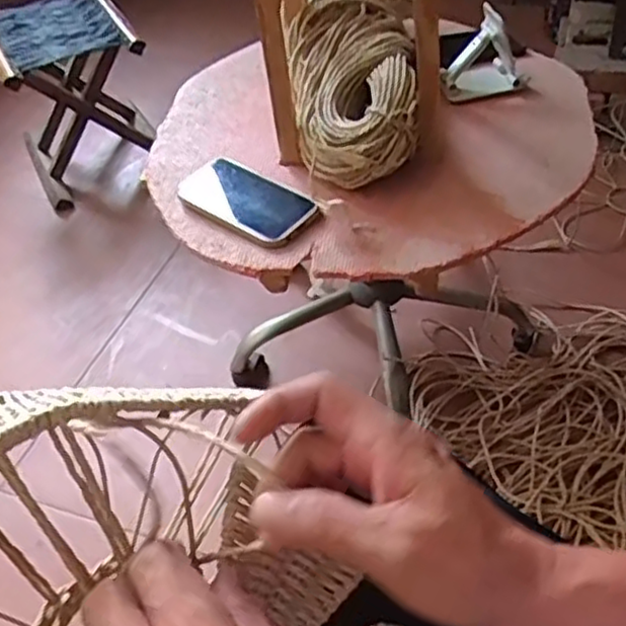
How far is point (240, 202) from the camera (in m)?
0.805
